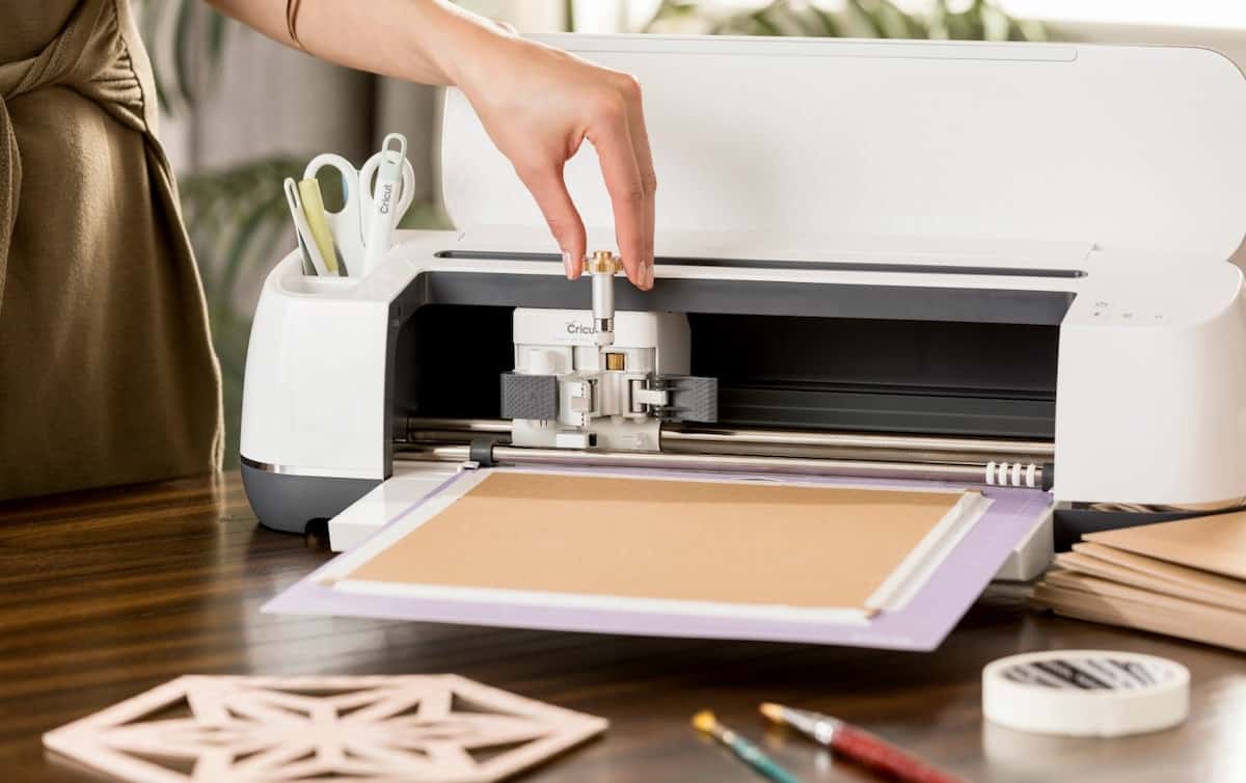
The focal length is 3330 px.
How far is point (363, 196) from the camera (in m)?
2.061
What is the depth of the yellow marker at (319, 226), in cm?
204.6
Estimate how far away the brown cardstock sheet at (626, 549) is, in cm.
177.4
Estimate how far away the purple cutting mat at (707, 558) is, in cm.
166.4
